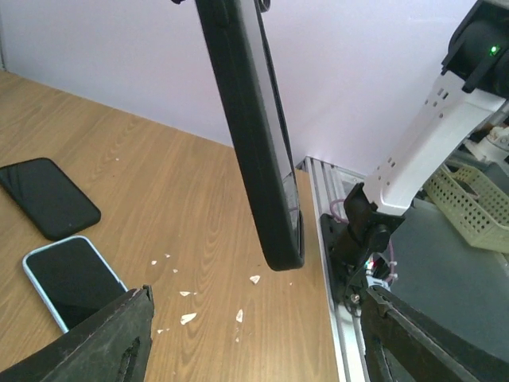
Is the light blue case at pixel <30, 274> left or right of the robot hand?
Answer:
left
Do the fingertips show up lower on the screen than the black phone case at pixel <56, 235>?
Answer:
yes
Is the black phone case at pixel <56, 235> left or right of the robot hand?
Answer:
left
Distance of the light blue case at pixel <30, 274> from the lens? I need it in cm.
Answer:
about 34.8 centimetres
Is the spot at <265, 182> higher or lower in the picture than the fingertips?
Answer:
higher
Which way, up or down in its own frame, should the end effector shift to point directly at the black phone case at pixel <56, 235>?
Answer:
down
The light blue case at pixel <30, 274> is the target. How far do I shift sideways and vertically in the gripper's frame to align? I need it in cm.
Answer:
left by 25.2 centimetres and down by 16.0 centimetres
